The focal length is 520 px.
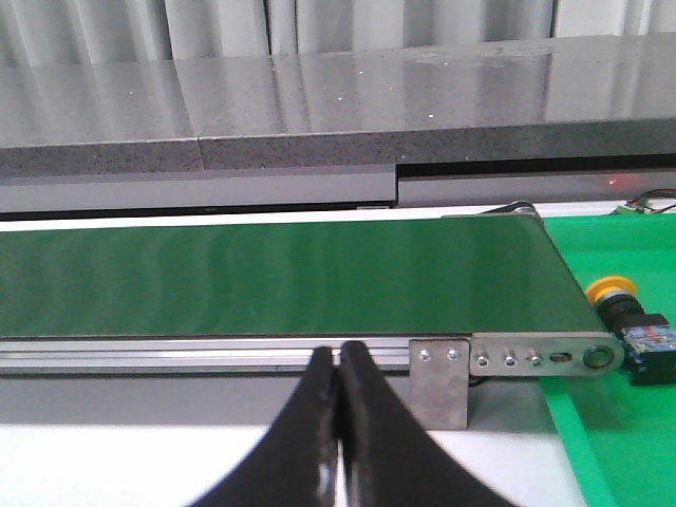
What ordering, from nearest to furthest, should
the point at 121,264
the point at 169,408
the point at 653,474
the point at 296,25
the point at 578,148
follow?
the point at 653,474 → the point at 169,408 → the point at 121,264 → the point at 578,148 → the point at 296,25

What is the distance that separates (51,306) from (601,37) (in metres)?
1.065

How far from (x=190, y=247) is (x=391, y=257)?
6.14 inches

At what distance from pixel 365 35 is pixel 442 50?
0.557 feet

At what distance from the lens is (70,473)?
31.1 cm

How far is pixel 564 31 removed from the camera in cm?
105.6

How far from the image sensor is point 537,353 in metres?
0.287

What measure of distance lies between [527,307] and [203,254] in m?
0.232

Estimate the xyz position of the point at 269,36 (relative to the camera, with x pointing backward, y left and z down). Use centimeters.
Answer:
(-109.0, 13.5, -42.7)

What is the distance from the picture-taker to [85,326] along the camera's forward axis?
1.053 ft

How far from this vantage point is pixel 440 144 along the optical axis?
1.830 ft

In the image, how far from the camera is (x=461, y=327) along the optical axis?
0.969 feet

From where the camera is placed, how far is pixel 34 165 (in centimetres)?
60.3

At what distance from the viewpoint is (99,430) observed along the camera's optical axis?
339 mm

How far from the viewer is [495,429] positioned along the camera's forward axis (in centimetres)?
32.0

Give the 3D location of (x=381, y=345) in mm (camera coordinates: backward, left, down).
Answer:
(-298, -27, 60)

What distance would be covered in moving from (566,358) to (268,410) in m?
0.187

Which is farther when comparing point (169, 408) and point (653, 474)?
point (169, 408)

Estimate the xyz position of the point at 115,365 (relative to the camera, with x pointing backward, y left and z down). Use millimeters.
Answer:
(-319, 133, 76)

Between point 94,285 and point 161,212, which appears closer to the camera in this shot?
point 94,285

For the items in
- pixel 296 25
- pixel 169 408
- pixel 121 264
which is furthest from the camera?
pixel 296 25

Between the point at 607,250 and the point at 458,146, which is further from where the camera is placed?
the point at 458,146

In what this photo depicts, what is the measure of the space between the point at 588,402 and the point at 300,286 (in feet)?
0.642
